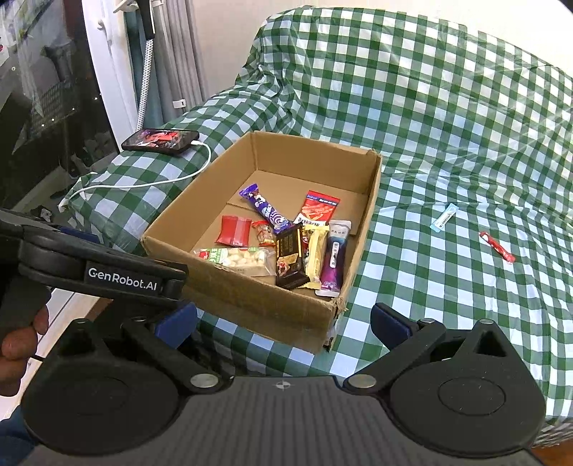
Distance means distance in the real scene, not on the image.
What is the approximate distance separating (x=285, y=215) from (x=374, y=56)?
0.524 metres

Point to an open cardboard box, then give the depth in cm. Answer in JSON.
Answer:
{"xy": [251, 298], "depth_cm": 31.3}

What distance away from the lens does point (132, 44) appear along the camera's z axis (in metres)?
0.672

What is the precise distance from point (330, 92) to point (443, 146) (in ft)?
1.166

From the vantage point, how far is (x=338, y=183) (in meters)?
0.552

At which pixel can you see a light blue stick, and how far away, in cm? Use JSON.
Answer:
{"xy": [443, 218], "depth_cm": 51.5}

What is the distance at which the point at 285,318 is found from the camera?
314mm

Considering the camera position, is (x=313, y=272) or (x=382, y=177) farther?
(x=382, y=177)

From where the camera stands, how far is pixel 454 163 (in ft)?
1.976

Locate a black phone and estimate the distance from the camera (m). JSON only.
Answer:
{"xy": [161, 141], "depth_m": 0.450}

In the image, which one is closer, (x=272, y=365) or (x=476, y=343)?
(x=476, y=343)

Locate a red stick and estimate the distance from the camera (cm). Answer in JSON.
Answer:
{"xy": [496, 246], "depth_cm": 44.9}

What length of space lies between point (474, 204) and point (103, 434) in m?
0.720

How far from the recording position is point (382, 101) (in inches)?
25.15

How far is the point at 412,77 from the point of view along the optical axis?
1.865 feet

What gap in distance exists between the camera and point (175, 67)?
30.70 inches

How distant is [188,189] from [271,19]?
2.130ft

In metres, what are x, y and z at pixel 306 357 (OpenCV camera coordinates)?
(0.031, 0.165, 0.349)

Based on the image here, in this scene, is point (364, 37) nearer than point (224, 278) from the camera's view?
No

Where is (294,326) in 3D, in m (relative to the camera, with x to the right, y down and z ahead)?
(0.013, 0.106, 0.318)

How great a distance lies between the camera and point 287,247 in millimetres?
420
